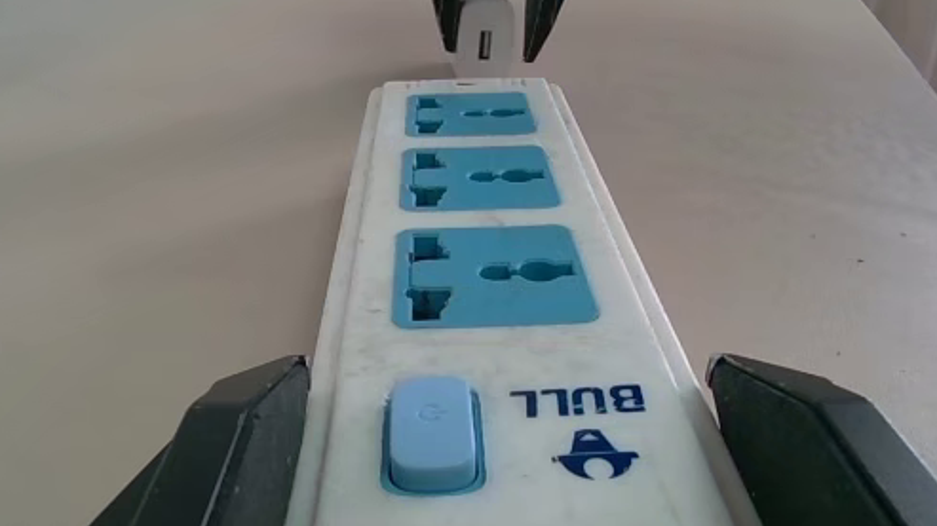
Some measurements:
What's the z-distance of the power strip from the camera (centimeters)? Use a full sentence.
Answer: The power strip has a depth from the camera of 8.9 cm.
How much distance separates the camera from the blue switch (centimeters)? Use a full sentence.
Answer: From the lens, the blue switch is about 9.6 cm away.
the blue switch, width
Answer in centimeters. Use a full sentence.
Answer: The real-world width of the blue switch is close to 1.2 cm.
